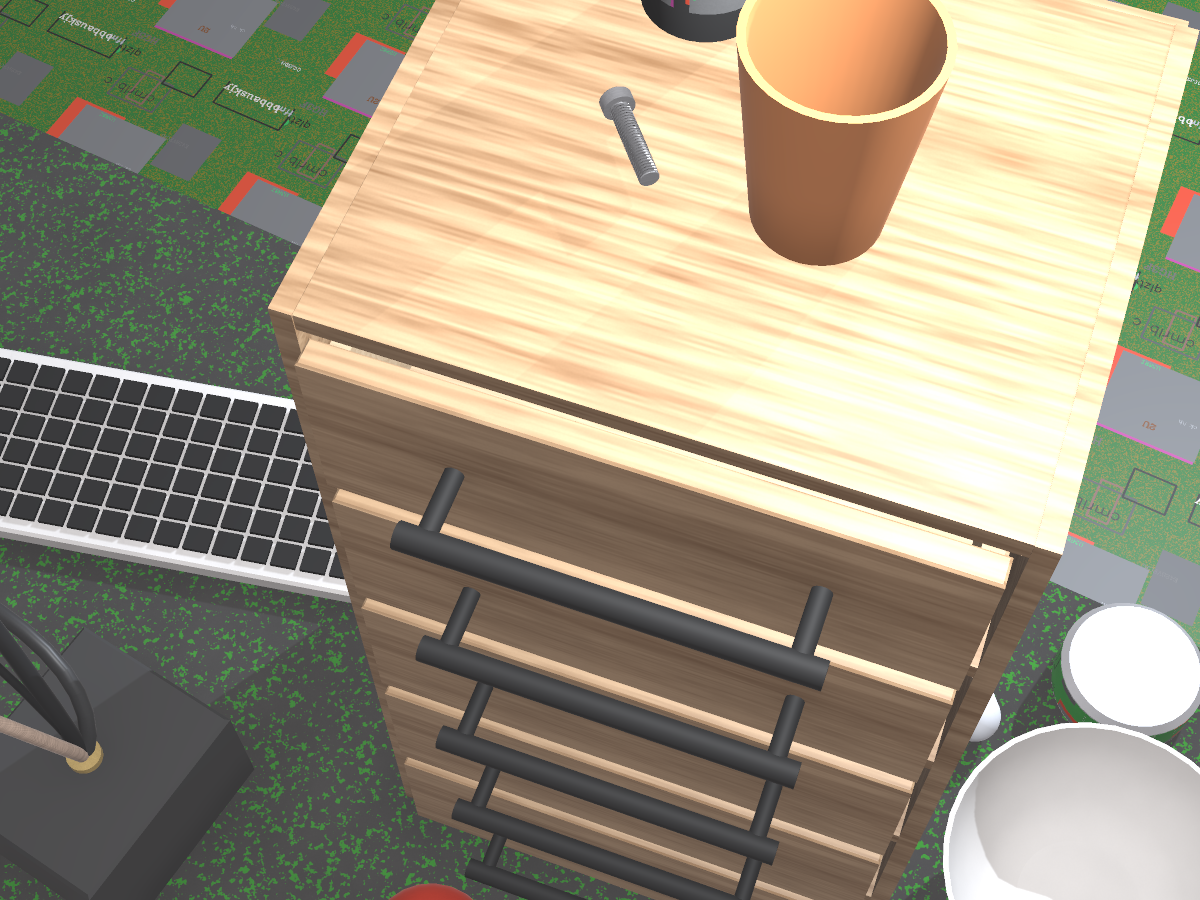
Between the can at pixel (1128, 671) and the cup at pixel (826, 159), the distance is 0.596 m.
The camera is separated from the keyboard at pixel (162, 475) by 1.152 m.
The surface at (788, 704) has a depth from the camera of 0.710 m.
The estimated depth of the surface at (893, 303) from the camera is 0.622 m.
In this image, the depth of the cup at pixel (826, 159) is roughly 0.568 m.
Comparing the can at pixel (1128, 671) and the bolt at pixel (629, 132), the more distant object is the can.
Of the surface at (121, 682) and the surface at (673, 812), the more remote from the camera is the surface at (121, 682).
